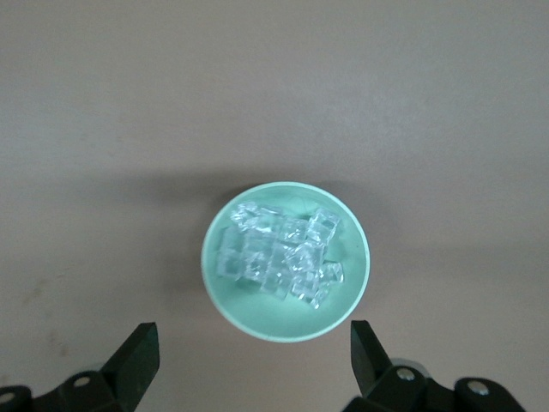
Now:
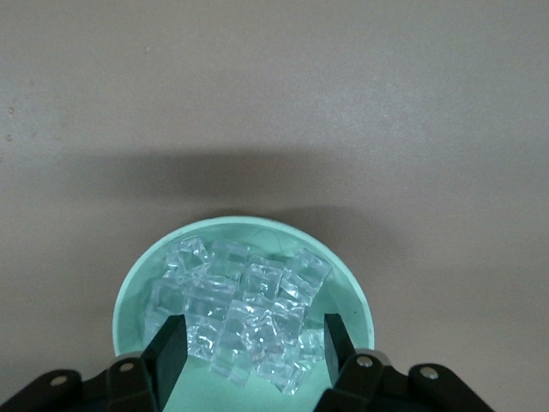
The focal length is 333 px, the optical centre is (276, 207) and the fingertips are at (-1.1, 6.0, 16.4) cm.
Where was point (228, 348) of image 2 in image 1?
[274, 273]
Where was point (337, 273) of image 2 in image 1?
[345, 222]
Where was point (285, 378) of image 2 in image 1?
[311, 293]
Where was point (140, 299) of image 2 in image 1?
[217, 241]
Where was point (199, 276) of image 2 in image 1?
[253, 226]
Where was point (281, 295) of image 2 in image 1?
[308, 238]
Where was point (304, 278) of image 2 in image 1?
[323, 227]
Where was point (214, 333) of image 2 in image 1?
[264, 263]
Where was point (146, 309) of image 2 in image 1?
[220, 248]
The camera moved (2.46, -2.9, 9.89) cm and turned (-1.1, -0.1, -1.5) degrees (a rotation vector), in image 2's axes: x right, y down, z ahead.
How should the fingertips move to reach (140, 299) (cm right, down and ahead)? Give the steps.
In image 1: (217, 241)
Lens distortion: small
Corrected for the turn = (217, 241) rotated by (1.1, 0.1, 1.5) degrees = (217, 233)
Disparity in x = 217 - 140 = 77 px
Pixels from centre = 217 - 276 = -59 px
Depth = (focal length * move right - pixels from centre * move ahead) / disparity = (333 * 2.46 - (-59) * 9.89) / 77 = (819.18 - (-583.51)) / 77 = 1402.69 / 77 = 18.2 cm
Right of the camera = (x - centre x) * depth / focal length = (140 - 276) * 18.2 / 333 = -7.4 cm
Down from the camera = (y - centre y) * depth / focal length = (299 - 207) * 18.2 / 333 = 5.0 cm
From the fingertips = (right, down, depth) - fingertips = (-7.4, 5.0, 18.2) - (-1.1, 6.0, 16.4) = (-6.3, -1.0, 1.8) cm
Between the fingers? no
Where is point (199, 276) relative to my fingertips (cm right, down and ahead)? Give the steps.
In image 1: (253, 226)
Lens distortion: small
Corrected for the turn = (253, 226) rotated by (1.1, 0.1, 1.5) degrees = (253, 219)
Disparity in y = 219 - 276 = -57 px
Pixels from centre = 219 - 207 = 12 px
Depth = (focal length * move down - pixels from centre * move ahead) / disparity = (333 * (-2.9) - 12 * 9.89) / (-57) = (-965.7 - 118.68) / (-57) = -1084.38 / (-57) = 19.0 cm
Right of the camera = (x - centre x) * depth / focal length = (199 - 276) * 19.0 / 333 = -4.4 cm
Down from the camera = (y - centre y) * depth / focal length = (276 - 207) * 19.0 / 333 = 3.9 cm
From the fingertips = (right, down, depth) - fingertips = (-4.4, 3.9, 19.0) - (-1.1, 6.0, 16.4) = (-3.3, -2.1, 2.6) cm
Between the fingers? no
